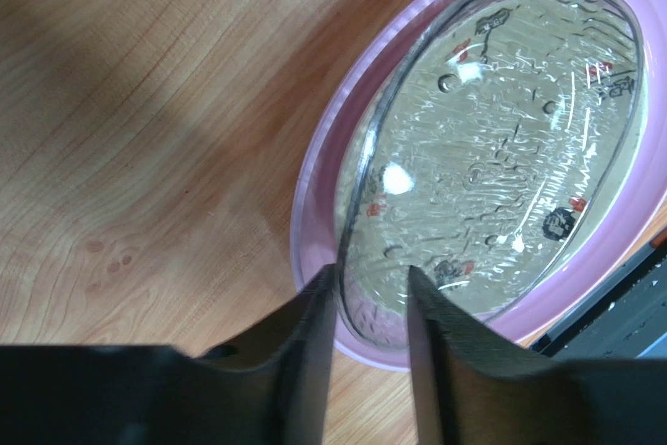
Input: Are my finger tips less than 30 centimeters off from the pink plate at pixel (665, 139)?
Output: yes
